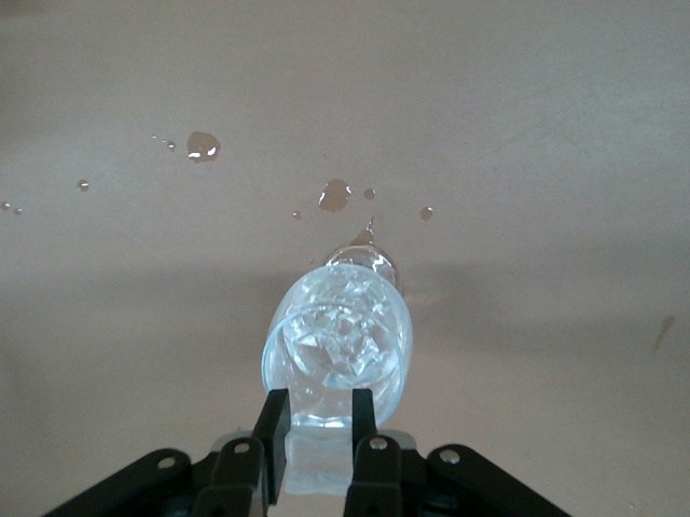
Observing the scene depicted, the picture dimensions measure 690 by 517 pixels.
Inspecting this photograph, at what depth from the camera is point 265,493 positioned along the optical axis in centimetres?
11.9

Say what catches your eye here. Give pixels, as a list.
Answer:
- ice-filled glass [340,345]

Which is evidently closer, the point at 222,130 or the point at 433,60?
the point at 433,60

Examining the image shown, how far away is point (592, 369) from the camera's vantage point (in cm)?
36.9

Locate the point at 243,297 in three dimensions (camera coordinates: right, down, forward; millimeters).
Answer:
(-97, 35, 387)

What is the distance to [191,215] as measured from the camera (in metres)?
0.380

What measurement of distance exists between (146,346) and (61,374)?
3.85 inches

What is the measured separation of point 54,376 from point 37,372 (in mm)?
19

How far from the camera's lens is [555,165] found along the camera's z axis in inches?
13.63

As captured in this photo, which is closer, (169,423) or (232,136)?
(232,136)

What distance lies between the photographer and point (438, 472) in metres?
0.104

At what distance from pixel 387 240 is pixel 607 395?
0.794ft

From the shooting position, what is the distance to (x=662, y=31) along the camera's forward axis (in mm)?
325

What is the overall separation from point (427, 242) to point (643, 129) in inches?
7.71

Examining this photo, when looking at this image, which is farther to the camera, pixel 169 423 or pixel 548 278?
pixel 169 423

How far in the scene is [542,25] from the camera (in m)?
0.332

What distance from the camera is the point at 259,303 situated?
38.6cm

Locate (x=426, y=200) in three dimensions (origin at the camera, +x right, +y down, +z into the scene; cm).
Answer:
(6.8, -5.1, 36.0)
